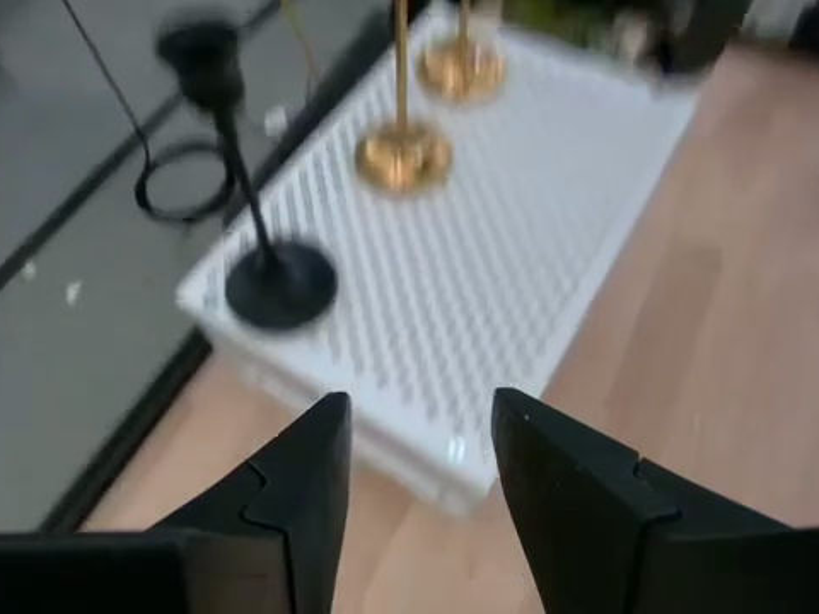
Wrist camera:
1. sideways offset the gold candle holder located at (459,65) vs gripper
right: 2.3in
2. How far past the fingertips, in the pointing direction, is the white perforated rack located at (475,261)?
approx. 9.2in
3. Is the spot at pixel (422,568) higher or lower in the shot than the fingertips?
lower
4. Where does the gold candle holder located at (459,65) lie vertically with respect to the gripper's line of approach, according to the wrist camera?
up: 3.5in
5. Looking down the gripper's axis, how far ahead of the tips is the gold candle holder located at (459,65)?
approx. 13.7in
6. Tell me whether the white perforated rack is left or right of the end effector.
right
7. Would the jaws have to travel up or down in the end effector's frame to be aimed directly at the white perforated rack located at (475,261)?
down
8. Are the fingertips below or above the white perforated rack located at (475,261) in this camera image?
below
